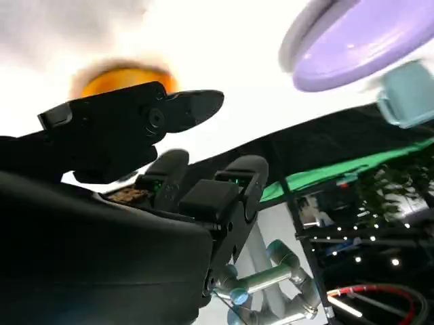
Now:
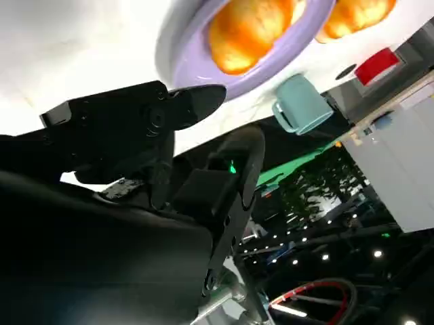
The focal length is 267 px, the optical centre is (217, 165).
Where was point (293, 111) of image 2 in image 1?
[401, 101]
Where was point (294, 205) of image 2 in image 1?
[367, 200]
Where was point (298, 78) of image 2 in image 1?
[413, 66]
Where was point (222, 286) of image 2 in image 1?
[282, 264]
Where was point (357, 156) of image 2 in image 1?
out of view
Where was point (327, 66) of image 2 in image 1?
out of view
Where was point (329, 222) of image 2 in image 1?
[406, 225]
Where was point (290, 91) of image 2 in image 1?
[401, 79]
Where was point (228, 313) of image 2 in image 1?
[284, 291]
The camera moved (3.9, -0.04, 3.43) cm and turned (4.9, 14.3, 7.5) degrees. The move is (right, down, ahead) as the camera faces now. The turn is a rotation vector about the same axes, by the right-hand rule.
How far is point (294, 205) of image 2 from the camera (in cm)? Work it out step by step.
In image 1: (367, 200)
Lens distortion: small
Corrected for the turn = (367, 200) rotated by (-4.9, -14.3, -7.5) degrees = (294, 205)
Parallax in x = 294 - 294 = 0 px, too small to triangulate
Depth by eye ≈ 399.5 cm
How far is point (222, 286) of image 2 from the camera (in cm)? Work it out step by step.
In image 1: (282, 264)
Lens distortion: small
Corrected for the turn = (282, 264) rotated by (-4.9, -14.3, -7.5) degrees = (229, 282)
Parallax in x = 229 - 222 = 7 px, too small to triangulate
Depth by eye ≈ 126.8 cm
